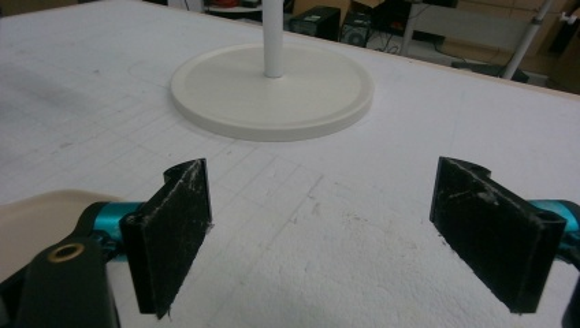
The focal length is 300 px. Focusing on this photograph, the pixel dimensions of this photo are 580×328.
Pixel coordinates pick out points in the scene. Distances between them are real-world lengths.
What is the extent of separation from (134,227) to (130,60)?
36.8cm

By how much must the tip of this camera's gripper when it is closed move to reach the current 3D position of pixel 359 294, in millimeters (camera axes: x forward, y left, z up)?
(34, -25, -58)

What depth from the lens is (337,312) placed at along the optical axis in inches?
5.50

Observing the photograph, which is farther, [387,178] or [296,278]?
[387,178]

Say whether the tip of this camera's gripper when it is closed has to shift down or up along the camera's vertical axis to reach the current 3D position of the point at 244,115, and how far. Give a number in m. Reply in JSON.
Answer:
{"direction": "up", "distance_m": 0.047}

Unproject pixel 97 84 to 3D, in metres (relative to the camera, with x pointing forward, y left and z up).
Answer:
(0.312, 0.203, 0.084)

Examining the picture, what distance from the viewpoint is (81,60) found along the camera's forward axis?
14.06 inches

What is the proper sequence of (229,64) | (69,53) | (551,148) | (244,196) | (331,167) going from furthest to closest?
(69,53), (229,64), (551,148), (331,167), (244,196)

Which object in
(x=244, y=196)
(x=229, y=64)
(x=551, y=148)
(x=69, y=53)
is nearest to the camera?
(x=244, y=196)

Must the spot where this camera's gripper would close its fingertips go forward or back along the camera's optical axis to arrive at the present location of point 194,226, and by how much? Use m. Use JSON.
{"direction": "back", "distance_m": 0.023}

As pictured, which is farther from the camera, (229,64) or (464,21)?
(464,21)

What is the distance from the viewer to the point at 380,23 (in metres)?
2.529

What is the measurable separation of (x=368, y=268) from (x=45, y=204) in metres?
0.198

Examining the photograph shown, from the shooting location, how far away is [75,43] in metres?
0.403

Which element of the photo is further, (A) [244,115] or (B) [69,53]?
(B) [69,53]

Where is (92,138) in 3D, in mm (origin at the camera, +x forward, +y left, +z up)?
(238, 159, 20)

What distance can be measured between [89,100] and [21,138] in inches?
2.68

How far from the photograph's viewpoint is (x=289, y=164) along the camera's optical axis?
0.220 metres

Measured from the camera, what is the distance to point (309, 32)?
1.593 meters

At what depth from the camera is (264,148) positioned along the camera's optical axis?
23.5 centimetres

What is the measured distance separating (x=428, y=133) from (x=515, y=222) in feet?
0.691

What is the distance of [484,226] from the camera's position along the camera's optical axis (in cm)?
7.6

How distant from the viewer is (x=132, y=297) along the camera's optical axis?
0.140 m

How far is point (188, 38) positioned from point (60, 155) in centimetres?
27.5

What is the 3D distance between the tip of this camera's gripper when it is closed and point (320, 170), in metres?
0.106

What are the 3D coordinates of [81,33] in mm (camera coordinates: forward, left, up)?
(437, 308, 193)

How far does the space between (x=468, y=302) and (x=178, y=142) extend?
0.216 m
